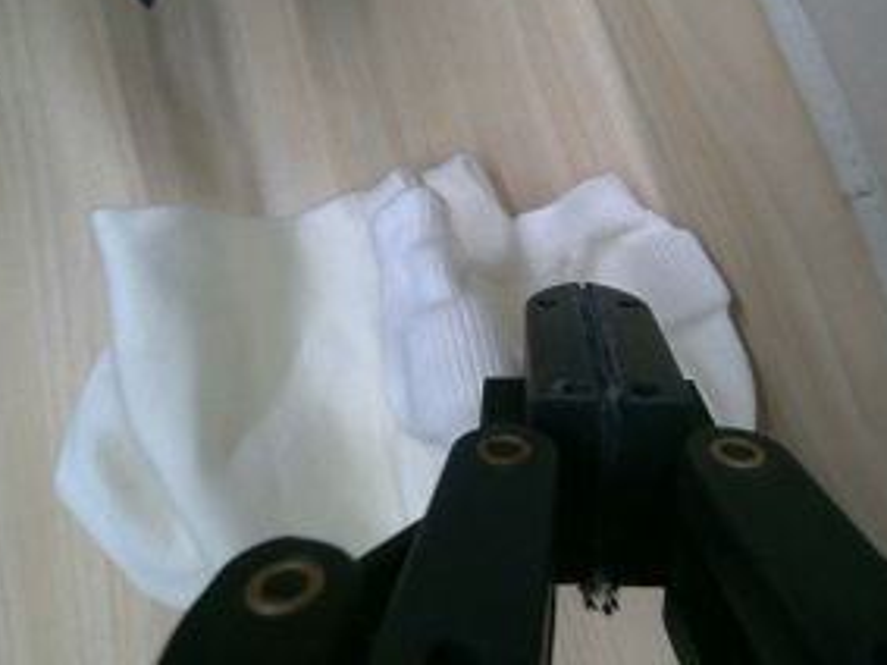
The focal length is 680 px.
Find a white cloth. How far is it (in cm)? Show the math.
Location: (318, 327)
Edge pixels: (70, 431), (694, 241)
Size in the image = sqrt((694 - 70)^2 + (431 - 241)^2) = 652 px
Real size ≈ 15.3 cm
Distance from the camera = focal length * real size / size in the image = 680 * 15.3 / 652 = 16.0 cm
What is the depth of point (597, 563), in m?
0.078
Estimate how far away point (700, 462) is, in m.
0.067
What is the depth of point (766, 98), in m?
0.160
